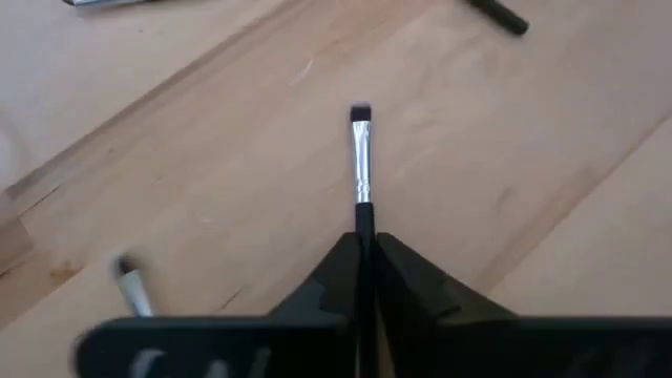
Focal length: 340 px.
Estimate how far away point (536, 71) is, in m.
0.112
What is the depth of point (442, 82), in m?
0.114
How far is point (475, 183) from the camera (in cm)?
10.3
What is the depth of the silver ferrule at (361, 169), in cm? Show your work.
Actual span: about 2.7 cm
Edges: (361, 121), (361, 202)
Span in pixels = 202 - 121 = 81 px
Depth = focal length * actual span / span in pixels = 340 * 2.7 / 81 = 11.3 cm
